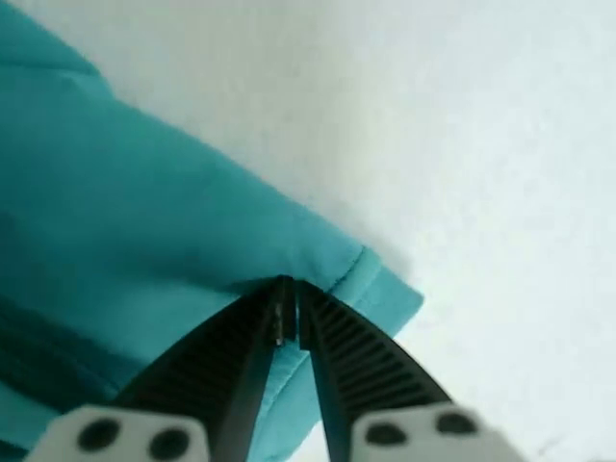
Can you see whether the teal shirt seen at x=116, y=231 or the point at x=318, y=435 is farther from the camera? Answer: My answer is the point at x=318, y=435.
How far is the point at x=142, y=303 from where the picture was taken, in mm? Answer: The camera is 134 millimetres from the point at x=142, y=303.
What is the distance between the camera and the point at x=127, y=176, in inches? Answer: Roughly 4.9 inches from the viewpoint.
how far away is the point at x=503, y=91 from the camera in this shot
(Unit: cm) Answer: It's roughly 12.6 centimetres from the lens.
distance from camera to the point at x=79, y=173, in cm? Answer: About 12.1 centimetres.
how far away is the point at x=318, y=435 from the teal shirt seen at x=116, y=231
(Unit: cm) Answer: roughly 9.6 centimetres
